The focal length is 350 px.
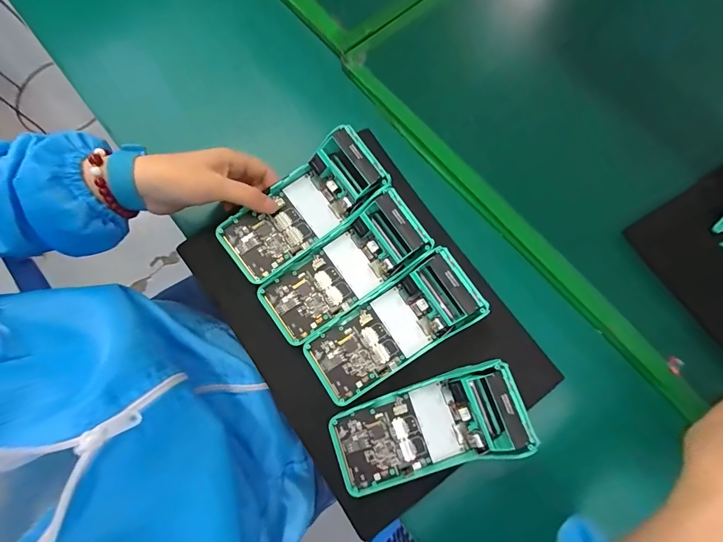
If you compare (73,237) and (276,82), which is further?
(276,82)

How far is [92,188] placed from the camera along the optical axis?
0.301 meters

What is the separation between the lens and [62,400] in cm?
19.9

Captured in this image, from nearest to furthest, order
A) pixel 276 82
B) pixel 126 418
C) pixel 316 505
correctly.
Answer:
pixel 126 418
pixel 316 505
pixel 276 82

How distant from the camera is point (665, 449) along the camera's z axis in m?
0.331

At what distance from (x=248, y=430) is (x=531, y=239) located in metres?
0.373

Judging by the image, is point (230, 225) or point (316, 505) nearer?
point (230, 225)

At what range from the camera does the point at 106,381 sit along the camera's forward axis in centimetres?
21.4

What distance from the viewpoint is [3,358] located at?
0.219 m

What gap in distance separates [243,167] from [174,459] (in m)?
0.264

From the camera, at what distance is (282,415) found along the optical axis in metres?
0.421

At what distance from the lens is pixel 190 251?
38.3cm

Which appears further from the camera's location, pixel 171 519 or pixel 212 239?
pixel 212 239

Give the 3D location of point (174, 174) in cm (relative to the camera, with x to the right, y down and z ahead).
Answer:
(-16.2, -8.4, 30.7)

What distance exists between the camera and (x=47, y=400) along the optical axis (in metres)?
0.200

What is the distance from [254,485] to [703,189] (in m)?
0.576

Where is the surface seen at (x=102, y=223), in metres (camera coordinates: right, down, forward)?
(-0.236, -0.043, 0.323)

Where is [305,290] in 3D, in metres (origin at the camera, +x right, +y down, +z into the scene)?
(-0.058, 0.020, 0.366)

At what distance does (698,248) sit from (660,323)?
0.091m

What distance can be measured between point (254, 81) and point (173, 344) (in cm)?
56.4

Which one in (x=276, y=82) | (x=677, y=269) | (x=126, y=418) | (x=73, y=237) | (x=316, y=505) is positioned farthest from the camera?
(x=276, y=82)

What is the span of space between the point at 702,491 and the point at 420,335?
229 millimetres

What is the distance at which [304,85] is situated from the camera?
70.8 centimetres
